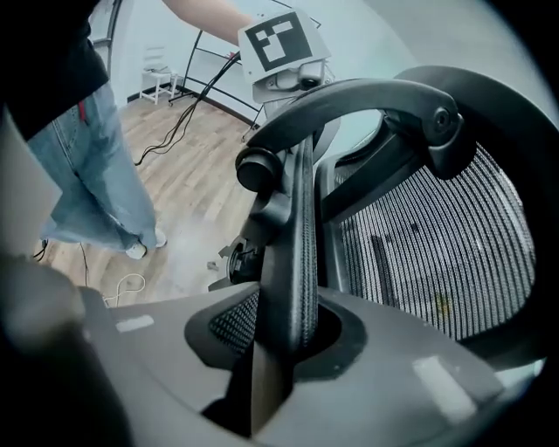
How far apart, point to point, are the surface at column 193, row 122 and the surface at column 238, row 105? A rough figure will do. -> 34 inches
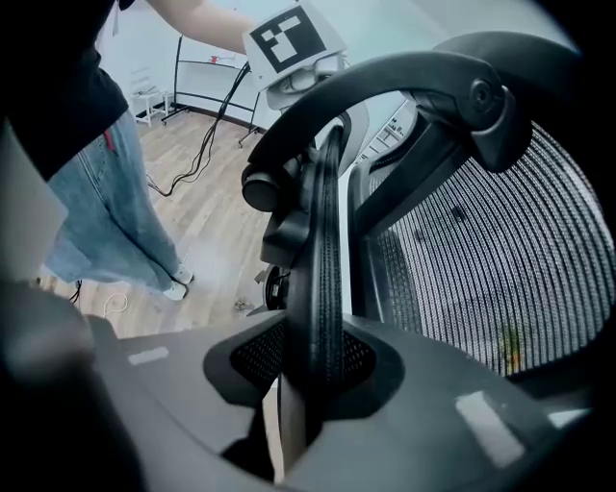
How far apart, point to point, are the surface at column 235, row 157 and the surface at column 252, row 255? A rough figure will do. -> 47 inches
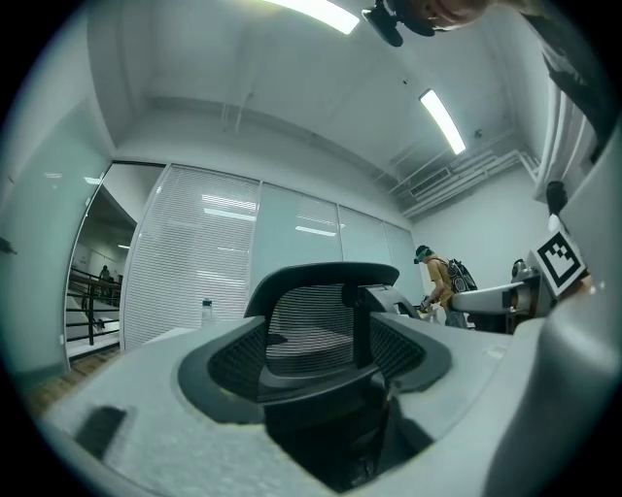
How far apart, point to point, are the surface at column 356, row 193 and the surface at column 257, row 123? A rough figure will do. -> 79 inches
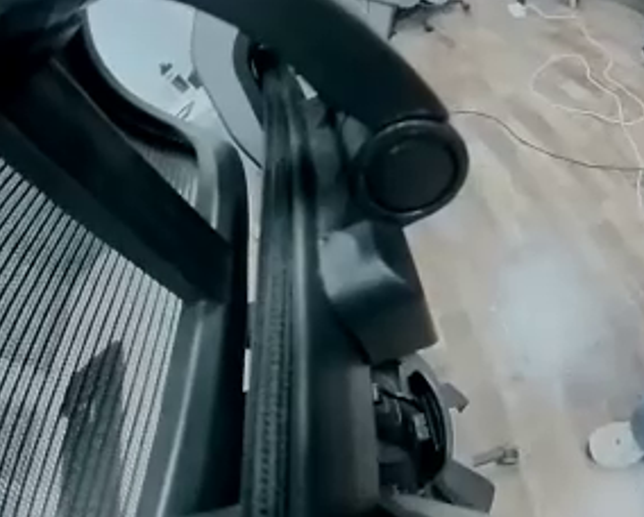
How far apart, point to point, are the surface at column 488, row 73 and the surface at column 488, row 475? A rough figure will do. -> 80 inches
